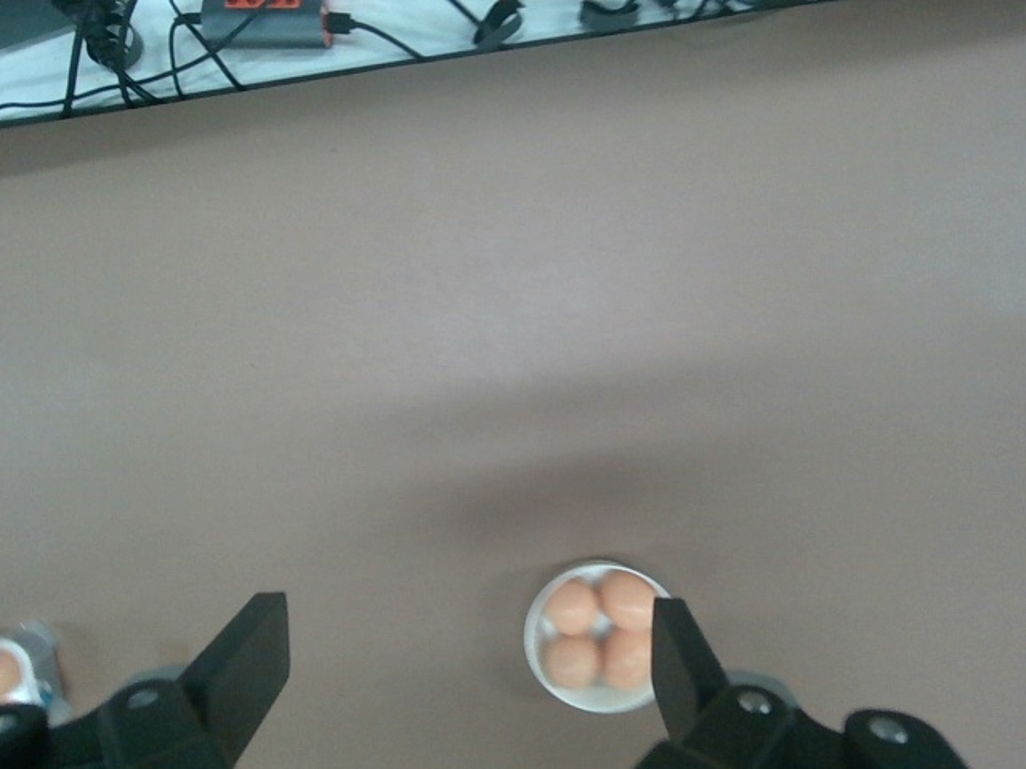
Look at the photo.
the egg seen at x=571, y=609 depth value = 47.4 cm
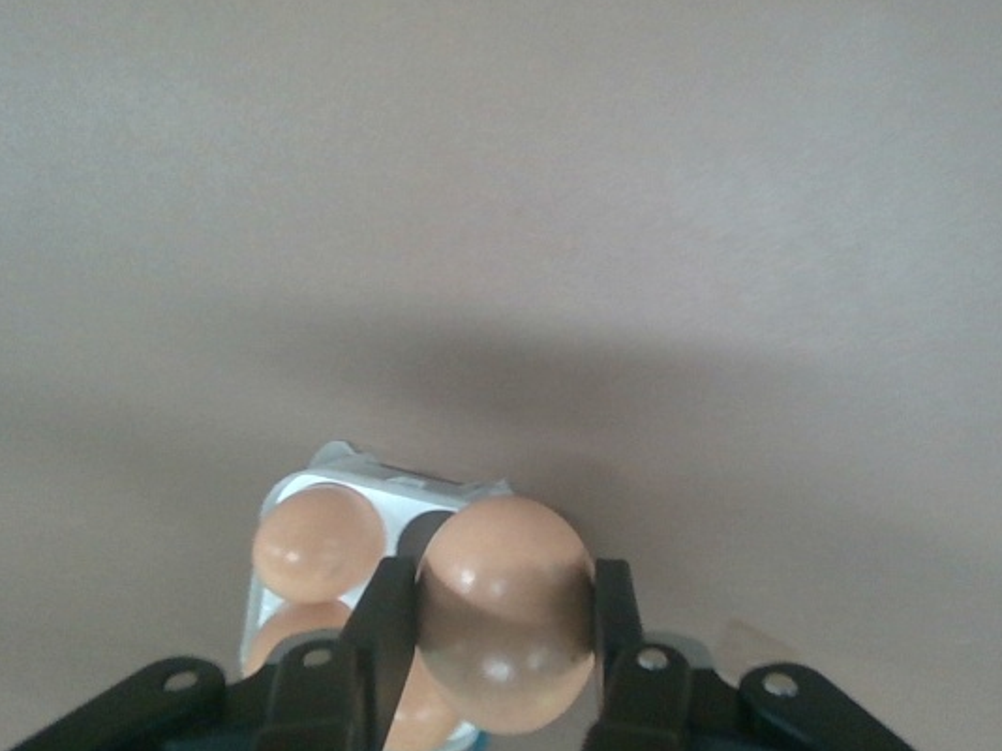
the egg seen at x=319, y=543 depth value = 26.0 cm
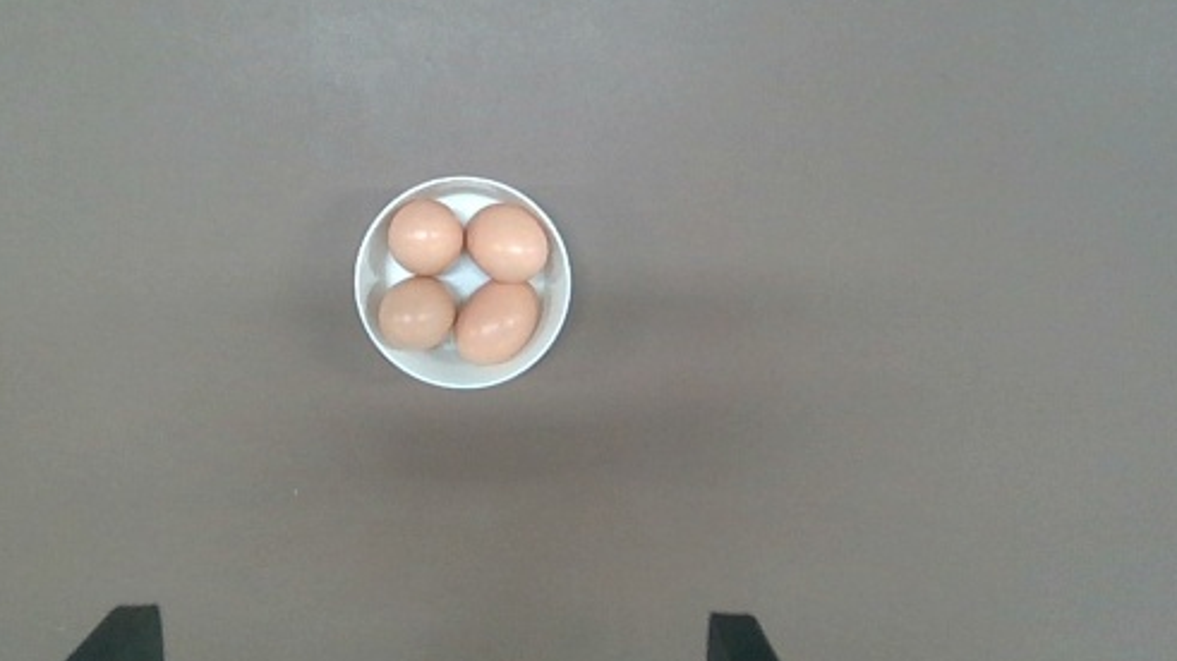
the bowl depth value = 54.0 cm
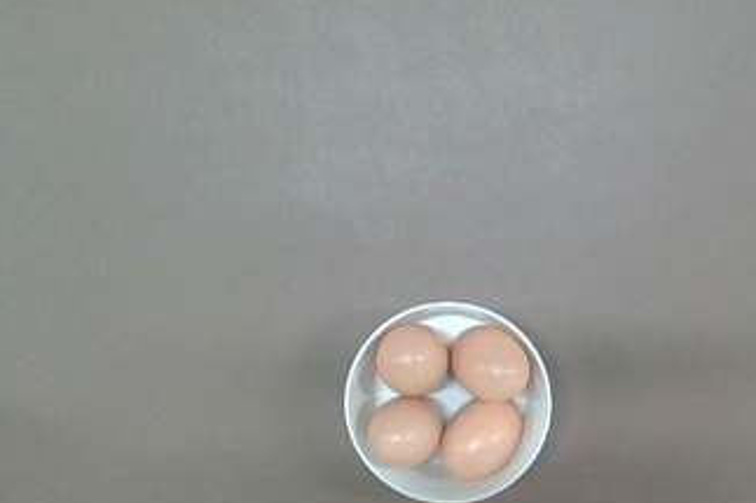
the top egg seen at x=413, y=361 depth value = 51.4 cm
